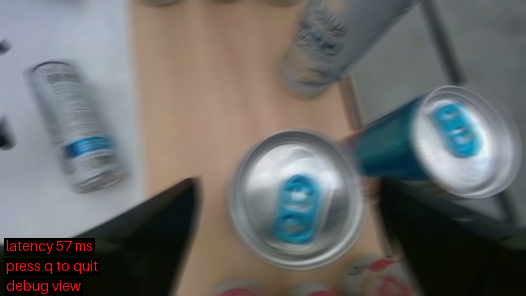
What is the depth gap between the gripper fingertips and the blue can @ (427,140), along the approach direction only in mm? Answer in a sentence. Counting only the direction the gripper points, the blue can @ (427,140) is ahead of the jaw tips by 12 millimeters.
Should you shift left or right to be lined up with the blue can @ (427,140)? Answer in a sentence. Relative to the gripper, the blue can @ (427,140) is on the right.
